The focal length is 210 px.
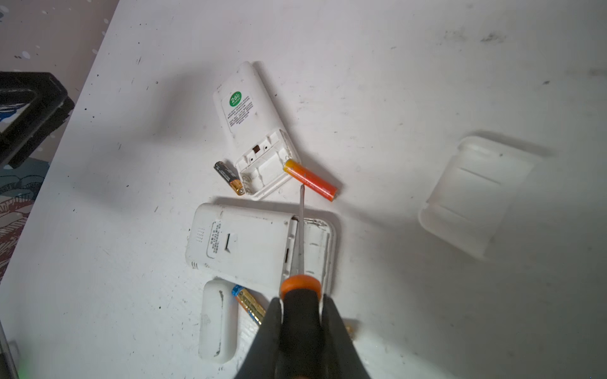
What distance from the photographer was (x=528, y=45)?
0.402ft

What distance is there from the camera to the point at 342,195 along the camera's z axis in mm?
152

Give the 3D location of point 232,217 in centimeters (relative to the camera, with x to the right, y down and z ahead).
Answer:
(-5.7, 2.1, 17.2)

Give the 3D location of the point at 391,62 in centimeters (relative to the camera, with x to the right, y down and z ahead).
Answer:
(6.5, -8.8, 15.7)

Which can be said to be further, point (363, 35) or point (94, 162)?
point (94, 162)

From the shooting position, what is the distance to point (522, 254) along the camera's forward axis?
10.6 centimetres

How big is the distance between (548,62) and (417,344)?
16.2 centimetres

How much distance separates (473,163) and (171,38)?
1.386 ft

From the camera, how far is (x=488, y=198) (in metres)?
0.12

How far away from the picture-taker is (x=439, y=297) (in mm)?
116

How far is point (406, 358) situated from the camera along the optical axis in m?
0.12

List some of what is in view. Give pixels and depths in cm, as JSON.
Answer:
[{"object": "dark battery", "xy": [229, 177], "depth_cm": 19.1}, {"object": "narrow remote", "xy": [250, 114], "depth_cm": 18.6}, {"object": "screwdriver", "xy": [300, 286], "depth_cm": 8.9}, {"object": "orange battery", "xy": [310, 179], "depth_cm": 14.9}, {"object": "small cover", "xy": [217, 319], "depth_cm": 16.7}, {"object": "gold battery", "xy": [250, 304], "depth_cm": 15.9}]

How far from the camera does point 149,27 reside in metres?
0.38

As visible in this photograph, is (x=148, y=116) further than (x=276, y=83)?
Yes

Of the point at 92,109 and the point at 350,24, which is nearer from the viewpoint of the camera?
the point at 350,24

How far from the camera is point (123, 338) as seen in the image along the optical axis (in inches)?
8.85

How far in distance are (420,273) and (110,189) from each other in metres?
0.40
